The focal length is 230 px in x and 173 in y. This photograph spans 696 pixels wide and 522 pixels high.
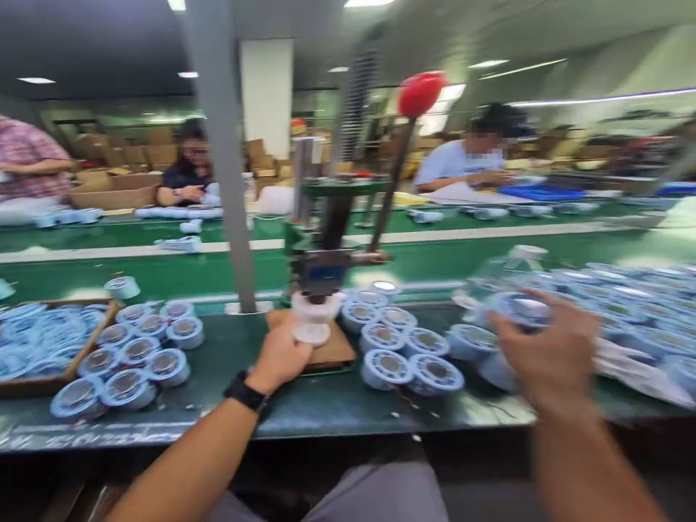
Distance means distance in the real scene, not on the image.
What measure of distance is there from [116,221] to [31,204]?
1.534 ft

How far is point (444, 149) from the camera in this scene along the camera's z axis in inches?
65.80

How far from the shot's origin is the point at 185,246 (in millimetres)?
615

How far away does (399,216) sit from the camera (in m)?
1.19

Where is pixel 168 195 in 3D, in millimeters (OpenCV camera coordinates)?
(-902, -474, 962)

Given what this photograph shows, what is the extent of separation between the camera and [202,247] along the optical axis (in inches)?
24.96

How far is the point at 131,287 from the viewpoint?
40.4 cm

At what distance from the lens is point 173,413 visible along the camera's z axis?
268 millimetres

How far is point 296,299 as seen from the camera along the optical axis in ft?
1.07

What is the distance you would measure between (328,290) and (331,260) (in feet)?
0.21

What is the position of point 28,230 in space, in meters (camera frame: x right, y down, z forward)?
(-1.398, -0.192, 0.574)

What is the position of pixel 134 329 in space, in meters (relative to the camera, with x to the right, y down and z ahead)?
(-0.355, 0.162, 0.291)

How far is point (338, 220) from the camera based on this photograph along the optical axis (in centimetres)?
23.2

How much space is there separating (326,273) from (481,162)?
179.1 cm

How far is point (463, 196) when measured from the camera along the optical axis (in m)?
1.50
